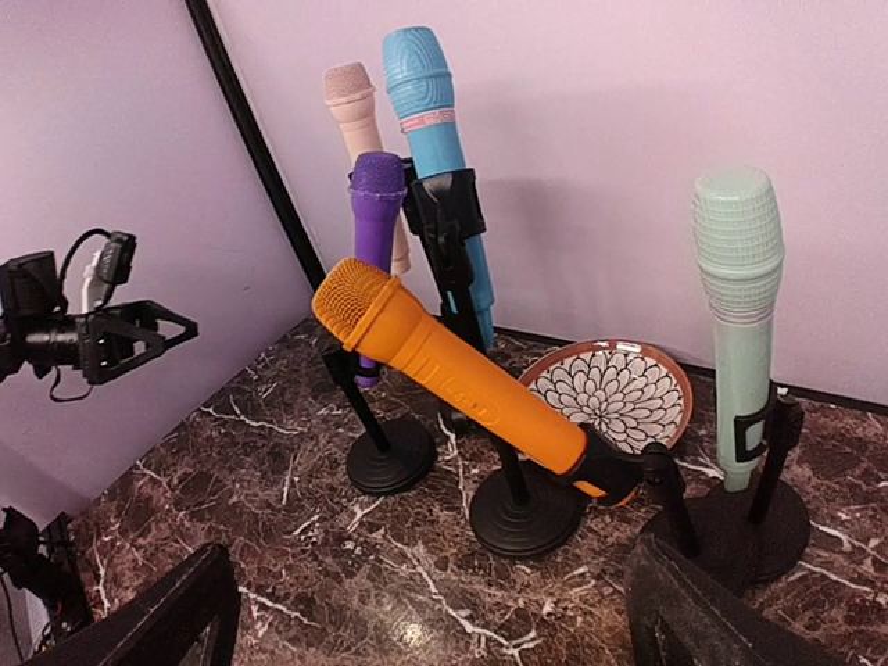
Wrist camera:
Prompt: If the camera's axes are x right, y down, z forward, what are the coordinates of the microphone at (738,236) relative to the camera, in centimetres?
Response: (12.8, -4.1, 16.7)

